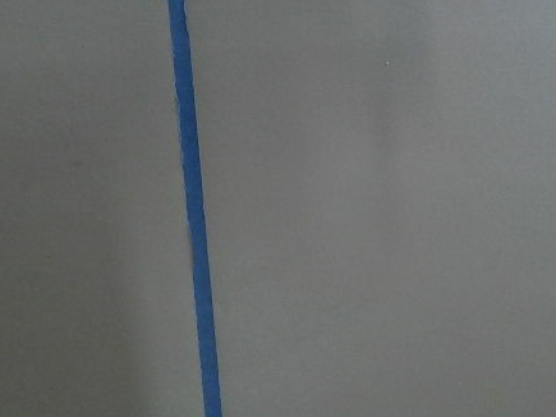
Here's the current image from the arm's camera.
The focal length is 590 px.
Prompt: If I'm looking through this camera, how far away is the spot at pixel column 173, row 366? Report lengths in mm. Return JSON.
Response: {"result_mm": 353}

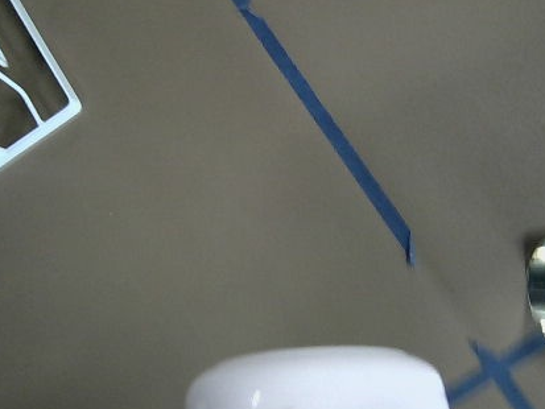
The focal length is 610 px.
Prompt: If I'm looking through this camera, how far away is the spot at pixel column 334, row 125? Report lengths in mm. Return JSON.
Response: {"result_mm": 381}

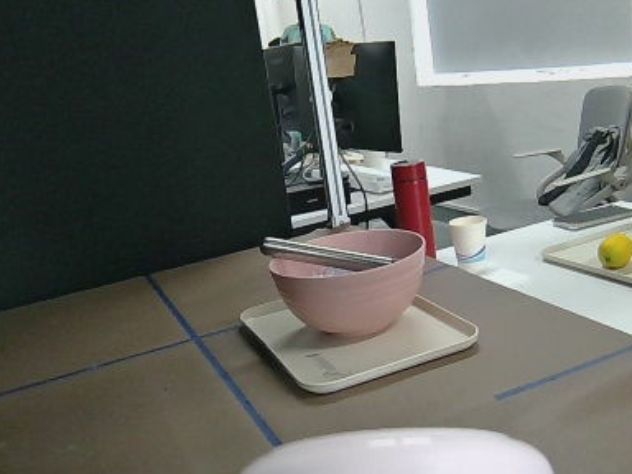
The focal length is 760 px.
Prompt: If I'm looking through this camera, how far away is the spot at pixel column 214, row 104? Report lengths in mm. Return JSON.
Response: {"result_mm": 1423}

